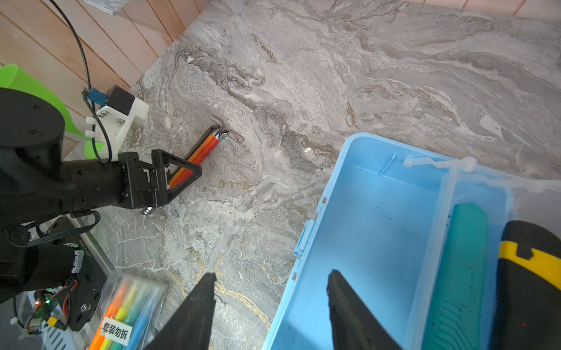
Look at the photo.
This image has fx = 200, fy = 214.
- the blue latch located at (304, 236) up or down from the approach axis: down
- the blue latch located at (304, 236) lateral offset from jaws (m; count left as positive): -0.042
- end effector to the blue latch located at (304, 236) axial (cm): 9.4
